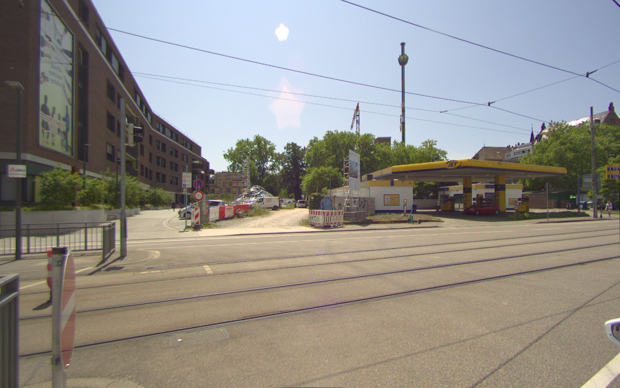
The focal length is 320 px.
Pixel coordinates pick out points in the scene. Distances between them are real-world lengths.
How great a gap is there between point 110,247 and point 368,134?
7279 cm

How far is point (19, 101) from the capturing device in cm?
1644

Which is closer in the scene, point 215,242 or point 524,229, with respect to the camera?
point 215,242

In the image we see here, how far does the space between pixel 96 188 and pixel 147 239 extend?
430 inches

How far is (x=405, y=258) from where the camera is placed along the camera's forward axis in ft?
28.1

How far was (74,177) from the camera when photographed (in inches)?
689

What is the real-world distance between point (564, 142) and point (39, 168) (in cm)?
8223

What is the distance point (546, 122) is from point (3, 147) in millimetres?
89469

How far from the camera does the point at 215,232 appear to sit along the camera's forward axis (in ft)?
54.8

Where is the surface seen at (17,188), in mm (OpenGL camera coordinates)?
(-15473, 370, -16681)

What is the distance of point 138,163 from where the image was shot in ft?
149

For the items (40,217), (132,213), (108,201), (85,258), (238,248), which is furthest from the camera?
(132,213)

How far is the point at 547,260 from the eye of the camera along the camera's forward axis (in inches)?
323

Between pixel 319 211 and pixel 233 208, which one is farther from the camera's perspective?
pixel 233 208

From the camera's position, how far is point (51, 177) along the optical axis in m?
16.9

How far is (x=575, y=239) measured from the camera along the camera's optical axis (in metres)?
12.7

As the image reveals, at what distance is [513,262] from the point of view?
7947 mm

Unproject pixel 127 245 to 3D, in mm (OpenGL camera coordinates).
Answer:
(-6616, -1708, -11391)

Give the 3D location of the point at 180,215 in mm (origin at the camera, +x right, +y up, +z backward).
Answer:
(-11806, -1669, -28503)

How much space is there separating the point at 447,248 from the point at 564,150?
242ft

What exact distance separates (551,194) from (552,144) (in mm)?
11606

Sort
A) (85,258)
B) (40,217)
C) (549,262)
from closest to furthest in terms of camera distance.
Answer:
(549,262)
(85,258)
(40,217)
